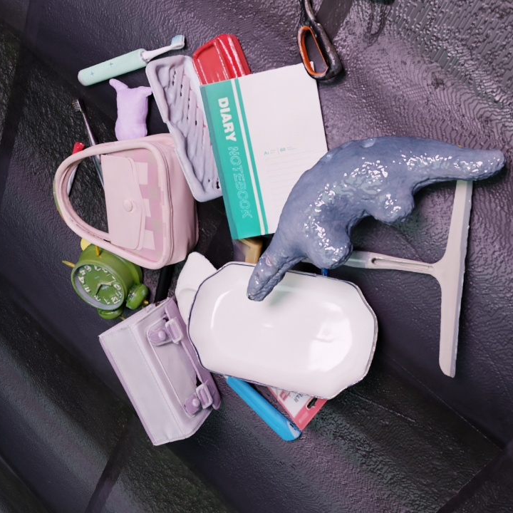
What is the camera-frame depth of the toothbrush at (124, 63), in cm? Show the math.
Edge pixels: (78, 80), (185, 42)
Actual size across the line of sight ~ 17.0 cm
Size in the image = sqrt((185 - 78)**2 + (80 - 42)**2) = 114 px
Focal length ~ 650 px
Depth = focal length * actual size / size in the image = 650 * 17.0 / 114 = 96.9 cm
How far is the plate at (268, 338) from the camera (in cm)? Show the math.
Edge pixels: (183, 314), (373, 354)
Actual size across the line of sight ~ 26.6 cm
Size in the image = sqrt((373 - 183)**2 + (354 - 314)**2) = 194 px
Depth = focal length * actual size / size in the image = 650 * 26.6 / 194 = 89.1 cm
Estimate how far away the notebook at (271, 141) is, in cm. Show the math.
Edge pixels: (241, 76), (273, 233)
Actual size across the line of sight ~ 21.0 cm
Size in the image = sqrt((273 - 241)**2 + (233 - 76)**2) = 160 px
Depth = focal length * actual size / size in the image = 650 * 21.0 / 160 = 85.3 cm
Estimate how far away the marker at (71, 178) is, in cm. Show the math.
Edge pixels: (81, 142), (57, 209)
Actual size across the line of sight ~ 12.6 cm
Size in the image = sqrt((81 - 57)**2 + (209 - 142)**2) = 71 px
Depth = focal length * actual size / size in the image = 650 * 12.6 / 71 = 115.4 cm
